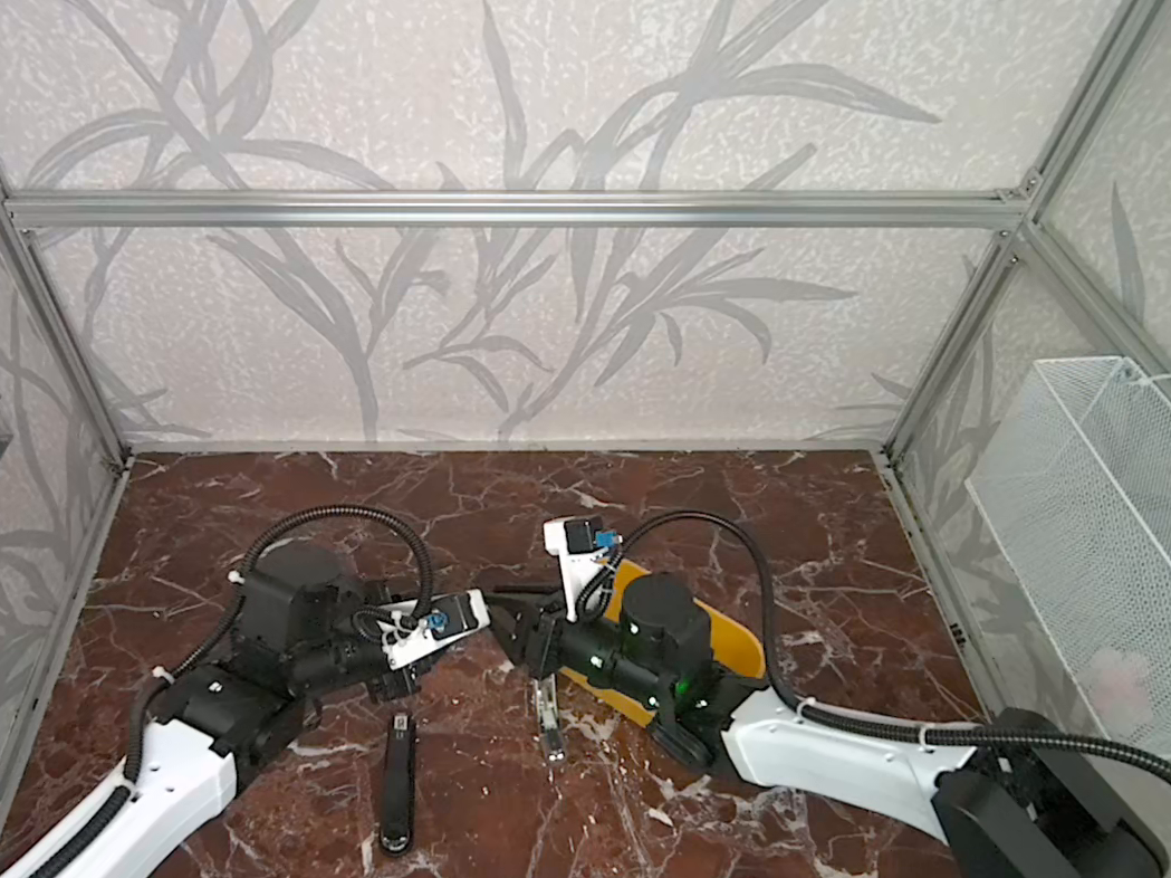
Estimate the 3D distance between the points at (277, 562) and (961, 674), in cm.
85.8
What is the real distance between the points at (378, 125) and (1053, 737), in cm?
83.6
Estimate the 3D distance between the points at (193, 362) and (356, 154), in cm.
39.2
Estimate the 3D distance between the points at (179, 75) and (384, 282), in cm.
32.1
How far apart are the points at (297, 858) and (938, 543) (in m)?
0.967
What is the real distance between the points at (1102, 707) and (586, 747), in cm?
49.1
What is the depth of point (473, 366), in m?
1.173
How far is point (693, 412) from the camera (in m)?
1.247
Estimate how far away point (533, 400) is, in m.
1.221
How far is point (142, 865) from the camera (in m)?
0.496
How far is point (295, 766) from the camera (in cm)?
92.4
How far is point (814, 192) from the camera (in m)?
0.978
